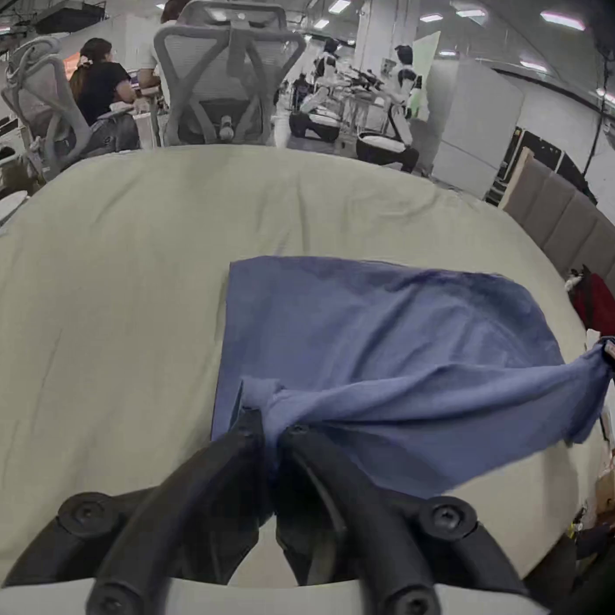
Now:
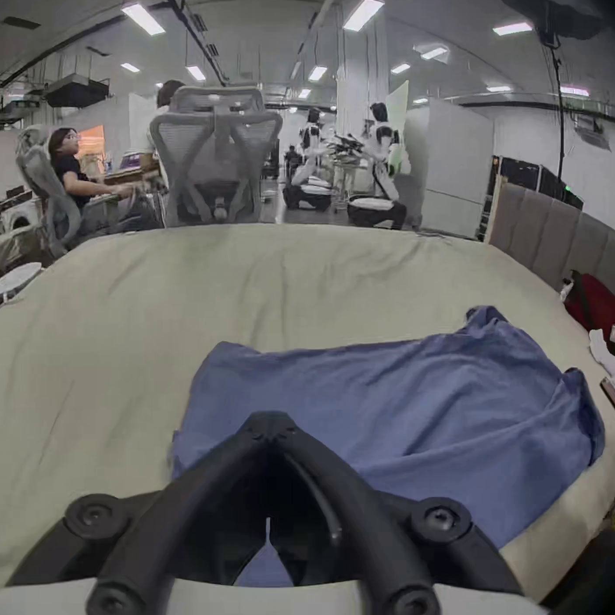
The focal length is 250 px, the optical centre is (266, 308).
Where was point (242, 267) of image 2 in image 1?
[255, 191]
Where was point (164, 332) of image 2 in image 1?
[169, 260]
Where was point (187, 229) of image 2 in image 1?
[189, 148]
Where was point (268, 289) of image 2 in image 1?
[286, 217]
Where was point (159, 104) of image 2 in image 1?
[164, 19]
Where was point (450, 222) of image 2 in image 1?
[461, 178]
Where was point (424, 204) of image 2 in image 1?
[437, 154]
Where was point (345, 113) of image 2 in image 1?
[364, 50]
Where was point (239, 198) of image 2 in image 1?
[248, 118]
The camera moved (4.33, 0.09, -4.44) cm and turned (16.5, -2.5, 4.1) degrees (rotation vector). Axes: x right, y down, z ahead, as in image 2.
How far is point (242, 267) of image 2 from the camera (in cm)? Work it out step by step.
Same point in image 1: (255, 191)
Lens distortion: too large to triangulate
Depth: about 58.9 cm
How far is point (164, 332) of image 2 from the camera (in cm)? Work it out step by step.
Same point in image 1: (169, 260)
Lens distortion: small
Without the rotation = (169, 260) rotated by (-16.5, 2.5, -4.1) degrees = (182, 339)
Parallax in x = 182 - 164 = 18 px
Pixels from centre = 182 - 266 = -84 px
Depth = (focal length * move right - pixels from centre * move ahead) / parallax = (250 * 4.33 - (-84) * (-4.44)) / 18 = (1082.5 - 372.96) / 18 = 709.54 / 18 = 39.4 cm
